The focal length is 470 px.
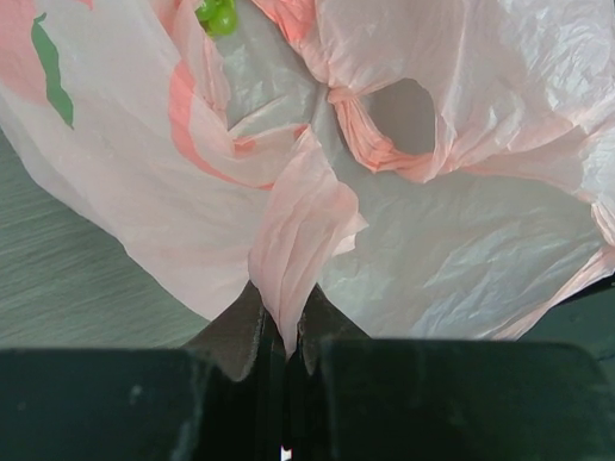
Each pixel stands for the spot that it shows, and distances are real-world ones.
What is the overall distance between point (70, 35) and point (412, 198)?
253 millimetres

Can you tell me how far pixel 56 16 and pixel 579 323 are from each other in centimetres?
42.2

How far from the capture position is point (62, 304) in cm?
34.8

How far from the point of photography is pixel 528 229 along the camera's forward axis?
1.171 ft

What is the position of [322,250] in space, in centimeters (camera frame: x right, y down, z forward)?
(0.4, 0.5, 11.9)

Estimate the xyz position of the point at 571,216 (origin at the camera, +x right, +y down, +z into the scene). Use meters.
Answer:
(0.197, -0.011, 0.351)

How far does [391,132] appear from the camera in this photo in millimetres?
339

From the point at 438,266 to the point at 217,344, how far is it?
1.000 feet

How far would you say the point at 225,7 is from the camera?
11.67 inches

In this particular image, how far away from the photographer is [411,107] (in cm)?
33.1

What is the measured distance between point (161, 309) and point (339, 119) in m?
0.194

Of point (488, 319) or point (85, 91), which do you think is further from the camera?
point (488, 319)

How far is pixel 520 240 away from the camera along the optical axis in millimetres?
358

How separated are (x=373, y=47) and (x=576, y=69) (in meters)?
0.120

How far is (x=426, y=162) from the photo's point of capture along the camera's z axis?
322mm

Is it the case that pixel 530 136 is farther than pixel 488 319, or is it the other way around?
pixel 488 319

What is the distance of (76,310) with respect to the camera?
1.147 feet

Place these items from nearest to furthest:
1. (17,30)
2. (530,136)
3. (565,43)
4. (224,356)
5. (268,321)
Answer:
1. (224,356)
2. (268,321)
3. (17,30)
4. (565,43)
5. (530,136)

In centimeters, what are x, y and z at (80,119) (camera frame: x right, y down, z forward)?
(-9.4, -4.6, 18.9)

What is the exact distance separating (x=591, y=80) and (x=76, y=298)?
36.2 cm

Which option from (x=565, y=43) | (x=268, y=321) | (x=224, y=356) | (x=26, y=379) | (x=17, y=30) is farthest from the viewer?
(x=565, y=43)

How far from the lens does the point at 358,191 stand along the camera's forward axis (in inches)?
13.63

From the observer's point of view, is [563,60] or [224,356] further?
[563,60]
